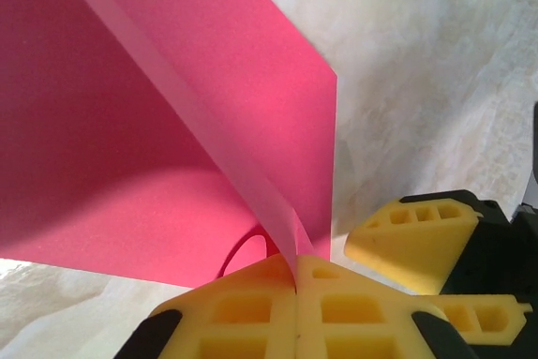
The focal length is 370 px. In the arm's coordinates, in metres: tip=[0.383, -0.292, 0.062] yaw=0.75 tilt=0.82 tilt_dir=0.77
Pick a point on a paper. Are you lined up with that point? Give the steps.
Paper: at (124, 196)
Where the gripper would land if lowered straight down: (206, 208)
Error right in the image ≈ -0.023 m
Error up in the image ≈ 0.015 m
Image right, in the arm's axes = (cos(yaw), sin(yaw)) = (cos(0.75), sin(0.75)) = (0.732, 0.682)
Image up, in the arm's axes = (-sin(yaw), cos(yaw)) = (-0.682, 0.732)
Move = error right × image right + error up × image up = -0.023 × (0.732, 0.682) + 0.015 × (-0.682, 0.732) = (-0.027, -0.005) m
Target = tip + move = (0.383, -0.292) + (-0.027, -0.005) = (0.356, -0.297) m
Distance to move = √((-0.027)² + (-0.005)²) = 0.027 m
Lined up (within 0.02 m)? 0.027 ≥ 0.02, so no
